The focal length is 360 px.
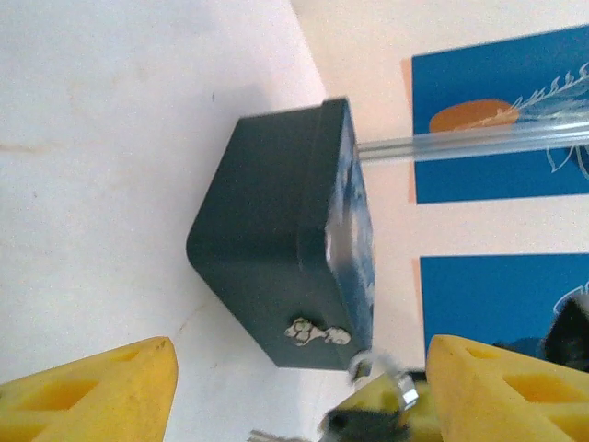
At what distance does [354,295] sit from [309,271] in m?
0.061

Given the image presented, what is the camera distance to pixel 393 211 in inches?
30.30

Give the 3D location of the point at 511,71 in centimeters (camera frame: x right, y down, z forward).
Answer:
(33.6, -23.0, 55.8)

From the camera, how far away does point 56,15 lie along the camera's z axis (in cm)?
12.2

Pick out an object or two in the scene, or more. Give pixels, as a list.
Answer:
- key (266, 437)

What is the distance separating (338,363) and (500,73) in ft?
1.757

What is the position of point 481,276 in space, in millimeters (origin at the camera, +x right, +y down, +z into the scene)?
(358, 111, 691)

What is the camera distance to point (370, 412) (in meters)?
0.145

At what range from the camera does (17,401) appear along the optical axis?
0.206 feet

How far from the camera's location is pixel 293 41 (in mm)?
395

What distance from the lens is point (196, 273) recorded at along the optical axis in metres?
0.193

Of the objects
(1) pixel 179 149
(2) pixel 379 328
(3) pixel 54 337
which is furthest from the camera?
(2) pixel 379 328

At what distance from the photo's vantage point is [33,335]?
4.28 inches

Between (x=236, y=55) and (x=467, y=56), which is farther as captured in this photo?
(x=467, y=56)

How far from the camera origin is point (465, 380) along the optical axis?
0.075 meters

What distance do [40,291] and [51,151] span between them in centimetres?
4.5

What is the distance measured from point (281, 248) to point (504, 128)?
27.99 inches
